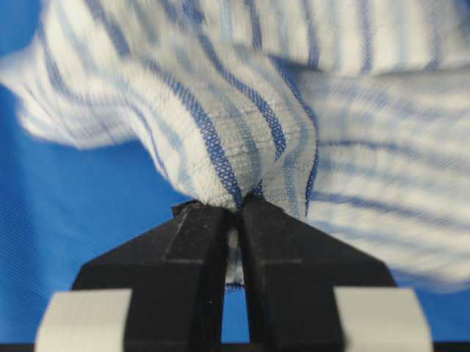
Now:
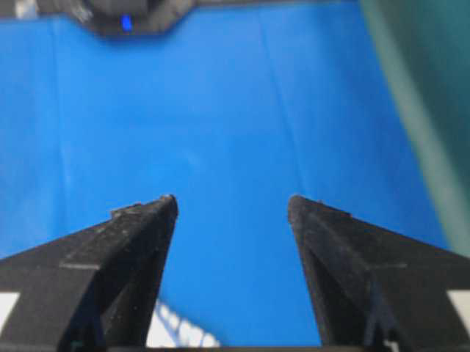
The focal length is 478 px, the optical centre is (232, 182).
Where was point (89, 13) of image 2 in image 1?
out of view
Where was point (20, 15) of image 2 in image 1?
out of view
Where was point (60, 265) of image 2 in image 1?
on the gripper
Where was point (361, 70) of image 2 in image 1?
out of view
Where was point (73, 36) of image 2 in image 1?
out of view
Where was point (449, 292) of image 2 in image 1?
on the gripper
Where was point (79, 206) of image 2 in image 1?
out of view
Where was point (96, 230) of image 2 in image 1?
on the gripper
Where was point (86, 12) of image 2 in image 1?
out of view
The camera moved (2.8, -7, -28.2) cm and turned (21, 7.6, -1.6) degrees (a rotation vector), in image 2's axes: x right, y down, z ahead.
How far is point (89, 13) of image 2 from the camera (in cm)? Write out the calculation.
Same point in image 1: out of view, so can't triangulate
Depth by eye ≈ 58.2 cm
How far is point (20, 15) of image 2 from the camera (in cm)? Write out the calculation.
Same point in image 1: out of view, so can't triangulate
Depth by eye ≈ 57.5 cm
